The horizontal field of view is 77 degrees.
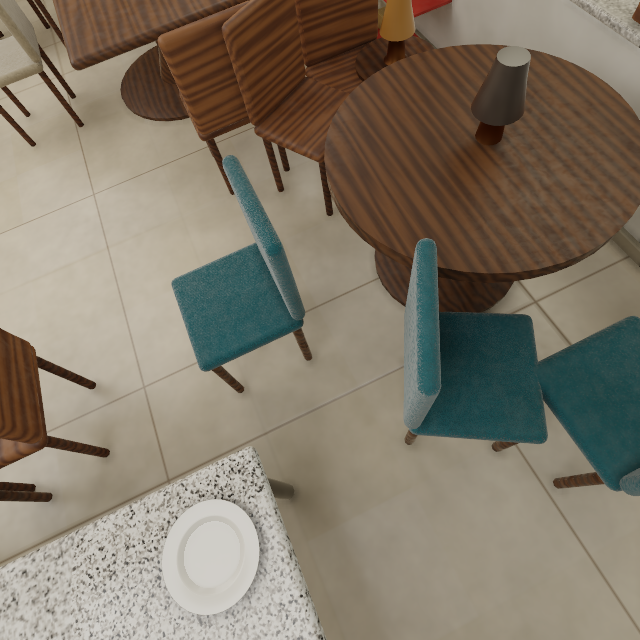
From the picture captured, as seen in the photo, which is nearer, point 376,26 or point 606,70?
point 606,70

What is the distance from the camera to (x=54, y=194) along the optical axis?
2792 mm

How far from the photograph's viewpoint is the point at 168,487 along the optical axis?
1147 mm

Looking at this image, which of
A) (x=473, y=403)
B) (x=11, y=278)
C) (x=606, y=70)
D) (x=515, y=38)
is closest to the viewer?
(x=473, y=403)

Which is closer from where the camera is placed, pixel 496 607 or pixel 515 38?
pixel 496 607

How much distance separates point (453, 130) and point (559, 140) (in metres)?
0.378

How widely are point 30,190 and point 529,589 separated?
368.0cm

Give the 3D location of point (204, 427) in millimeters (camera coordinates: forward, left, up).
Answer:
(1979, 567, -527)

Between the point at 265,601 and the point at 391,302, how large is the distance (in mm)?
1484

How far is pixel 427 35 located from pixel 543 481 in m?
2.963

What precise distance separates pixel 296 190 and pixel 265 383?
1.255 m

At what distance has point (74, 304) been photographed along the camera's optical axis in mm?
2381

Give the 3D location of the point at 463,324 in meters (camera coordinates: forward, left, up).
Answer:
(1.529, -0.544, -0.017)

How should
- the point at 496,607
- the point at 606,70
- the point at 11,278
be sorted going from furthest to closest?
1. the point at 11,278
2. the point at 606,70
3. the point at 496,607

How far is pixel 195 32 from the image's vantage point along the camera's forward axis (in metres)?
1.728

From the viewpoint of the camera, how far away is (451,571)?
161.5cm

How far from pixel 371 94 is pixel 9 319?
2366 mm

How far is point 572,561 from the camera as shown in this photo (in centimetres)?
158.3

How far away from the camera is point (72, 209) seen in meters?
2.711

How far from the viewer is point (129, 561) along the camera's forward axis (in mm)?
1074

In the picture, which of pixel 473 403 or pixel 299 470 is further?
pixel 299 470

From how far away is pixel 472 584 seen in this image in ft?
5.215

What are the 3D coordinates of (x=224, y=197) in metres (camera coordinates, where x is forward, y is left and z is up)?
(2.597, 0.614, 0.788)
